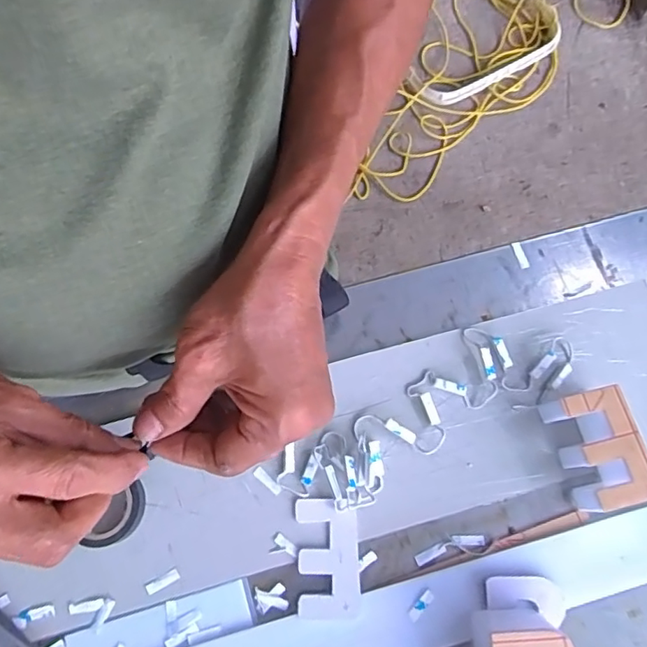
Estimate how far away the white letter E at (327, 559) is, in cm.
41.2
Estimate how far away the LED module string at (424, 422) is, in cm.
44.0
